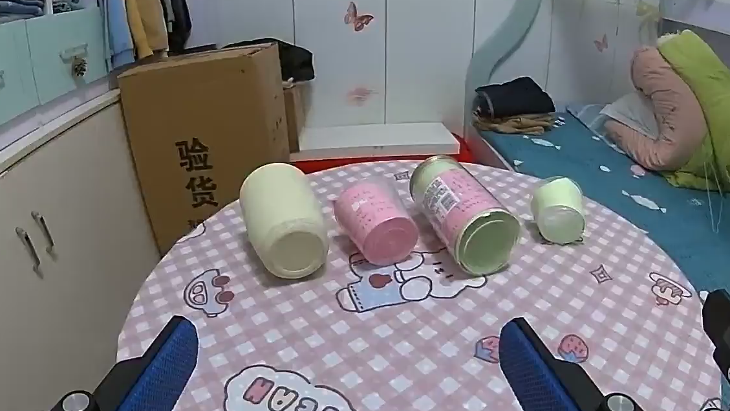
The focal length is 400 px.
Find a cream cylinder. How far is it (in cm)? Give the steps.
Pixel: (281, 207)
Opposite edges: (247, 230), (321, 211)
Apparent size = √((321 − 247)² + (230 − 211)²) = 76 px
Physical size ≈ 7.0 cm
Depth = focal length × physical size / apparent size = 400 × 7.0 / 76 = 36.8 cm
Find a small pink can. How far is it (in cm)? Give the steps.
Pixel: (371, 213)
Opposite edges: (351, 185), (405, 257)
Apparent size = √((405 − 351)² + (257 − 185)²) = 90 px
Physical size ≈ 8.7 cm
Depth = focal length × physical size / apparent size = 400 × 8.7 / 90 = 38.7 cm
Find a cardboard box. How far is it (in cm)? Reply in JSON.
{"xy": [205, 120], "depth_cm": 104.6}
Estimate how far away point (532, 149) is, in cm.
138.3
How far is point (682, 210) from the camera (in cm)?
95.4
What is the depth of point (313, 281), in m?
0.36
